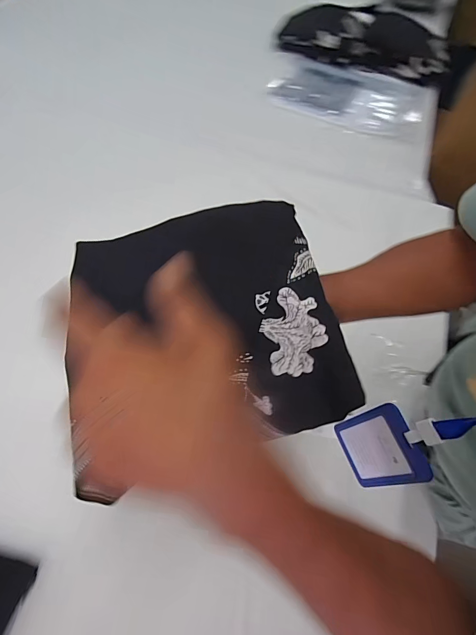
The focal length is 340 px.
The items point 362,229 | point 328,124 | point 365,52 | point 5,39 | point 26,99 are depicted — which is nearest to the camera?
point 362,229

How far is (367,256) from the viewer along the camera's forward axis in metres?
0.790

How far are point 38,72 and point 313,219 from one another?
1317 millimetres

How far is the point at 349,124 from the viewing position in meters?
0.938

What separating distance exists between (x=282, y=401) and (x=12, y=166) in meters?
1.579

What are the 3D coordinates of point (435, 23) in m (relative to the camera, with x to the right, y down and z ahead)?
(0.733, -1.090, 1.268)

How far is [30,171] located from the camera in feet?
4.705

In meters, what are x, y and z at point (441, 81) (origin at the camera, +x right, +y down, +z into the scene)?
(0.615, -0.714, 1.035)

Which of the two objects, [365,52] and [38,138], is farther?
[38,138]

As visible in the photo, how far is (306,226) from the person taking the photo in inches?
31.02

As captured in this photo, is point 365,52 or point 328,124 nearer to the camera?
point 328,124

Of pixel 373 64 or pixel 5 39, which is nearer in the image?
pixel 373 64

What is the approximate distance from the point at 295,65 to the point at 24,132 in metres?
1.098

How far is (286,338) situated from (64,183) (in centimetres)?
164.4

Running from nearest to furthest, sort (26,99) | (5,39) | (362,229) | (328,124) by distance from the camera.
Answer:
(362,229) < (328,124) < (5,39) < (26,99)

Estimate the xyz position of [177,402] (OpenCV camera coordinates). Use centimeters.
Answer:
(-2.8, 4.0, 16.1)

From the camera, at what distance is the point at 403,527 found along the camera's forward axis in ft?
1.645

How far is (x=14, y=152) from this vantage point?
137.2 cm

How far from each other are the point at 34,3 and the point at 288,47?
968 millimetres

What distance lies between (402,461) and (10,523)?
1.573 feet

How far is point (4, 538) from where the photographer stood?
17.00 inches

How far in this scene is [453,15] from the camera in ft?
4.173

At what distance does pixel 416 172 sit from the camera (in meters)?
0.849
